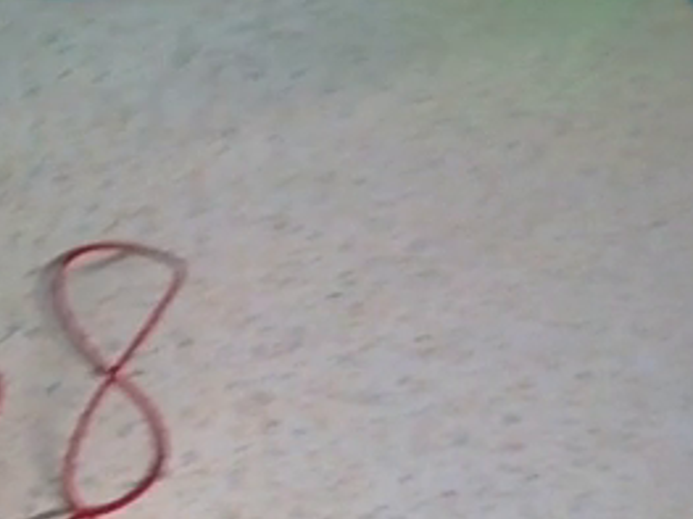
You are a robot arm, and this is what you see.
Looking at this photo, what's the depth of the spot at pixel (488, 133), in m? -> Relative to the camera, the spot at pixel (488, 133) sits at a depth of 0.451m.
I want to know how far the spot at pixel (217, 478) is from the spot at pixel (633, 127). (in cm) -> From the spot at pixel (217, 478) to the spot at pixel (633, 127) it is 31.8cm.
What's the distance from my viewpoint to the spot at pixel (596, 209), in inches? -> In this image, the depth of the spot at pixel (596, 209) is roughly 18.6in.
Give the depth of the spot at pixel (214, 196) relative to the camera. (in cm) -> Seen from the camera, the spot at pixel (214, 196) lies at a depth of 34.3cm.
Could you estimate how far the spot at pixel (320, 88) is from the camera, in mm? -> From the lens, the spot at pixel (320, 88) is about 400mm away.
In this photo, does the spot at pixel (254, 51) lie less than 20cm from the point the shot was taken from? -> No
